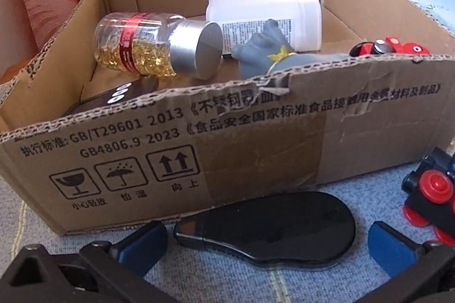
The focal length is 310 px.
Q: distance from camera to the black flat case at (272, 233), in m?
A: Roughly 0.14 m.
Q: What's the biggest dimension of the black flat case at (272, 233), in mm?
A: Roughly 87 mm.
